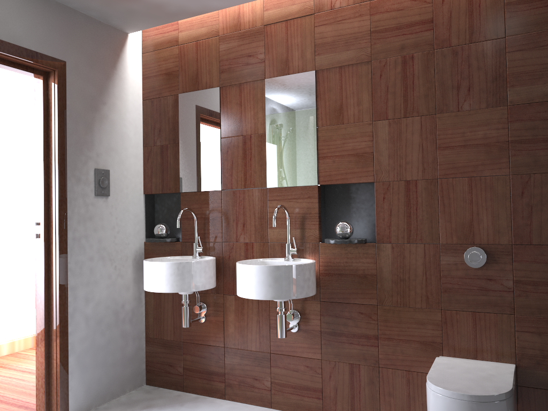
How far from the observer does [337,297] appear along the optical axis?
8.36ft

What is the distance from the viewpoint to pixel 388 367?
2418 mm

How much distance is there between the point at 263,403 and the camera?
108 inches

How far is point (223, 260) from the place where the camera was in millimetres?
2890

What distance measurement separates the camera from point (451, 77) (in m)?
2.29

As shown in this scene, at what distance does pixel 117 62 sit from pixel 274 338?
1967mm

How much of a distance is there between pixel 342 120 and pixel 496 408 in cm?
152

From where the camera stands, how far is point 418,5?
2.38 meters

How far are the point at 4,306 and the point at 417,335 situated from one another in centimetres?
336

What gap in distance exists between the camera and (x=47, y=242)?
8.60 ft

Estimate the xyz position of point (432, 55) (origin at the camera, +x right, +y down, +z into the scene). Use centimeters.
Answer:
(78, -74, 234)

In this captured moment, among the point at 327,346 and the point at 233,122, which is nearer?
the point at 327,346

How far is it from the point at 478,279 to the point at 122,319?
209 centimetres

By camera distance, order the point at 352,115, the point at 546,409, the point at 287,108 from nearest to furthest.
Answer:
the point at 546,409 → the point at 352,115 → the point at 287,108

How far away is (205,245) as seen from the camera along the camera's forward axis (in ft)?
9.68

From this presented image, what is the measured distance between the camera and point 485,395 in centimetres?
173

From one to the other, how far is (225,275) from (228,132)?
871 millimetres

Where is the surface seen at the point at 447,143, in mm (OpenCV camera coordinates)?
(839, -302, 2300)

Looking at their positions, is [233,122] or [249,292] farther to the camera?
[233,122]

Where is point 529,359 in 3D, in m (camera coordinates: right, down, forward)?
(1.14, 0.69, 2.12)

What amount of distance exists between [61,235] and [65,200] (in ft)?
0.64

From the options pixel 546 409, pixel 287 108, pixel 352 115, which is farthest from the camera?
pixel 287 108

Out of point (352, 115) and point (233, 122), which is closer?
point (352, 115)
